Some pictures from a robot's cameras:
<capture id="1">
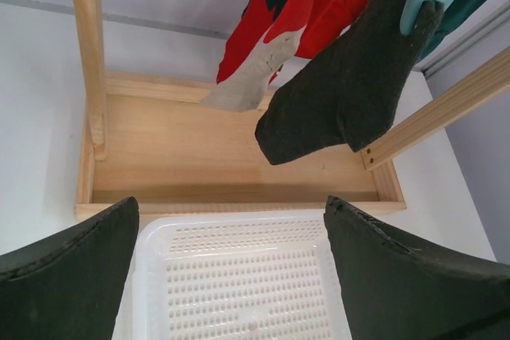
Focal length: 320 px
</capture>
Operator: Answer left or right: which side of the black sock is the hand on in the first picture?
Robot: Left
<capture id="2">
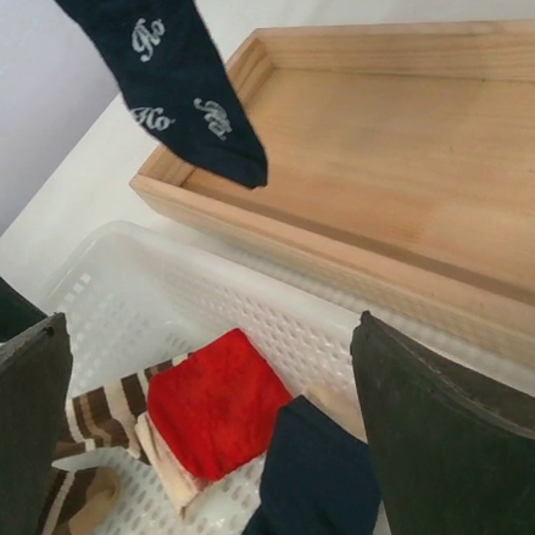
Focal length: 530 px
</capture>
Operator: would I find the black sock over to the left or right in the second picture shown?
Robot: Left
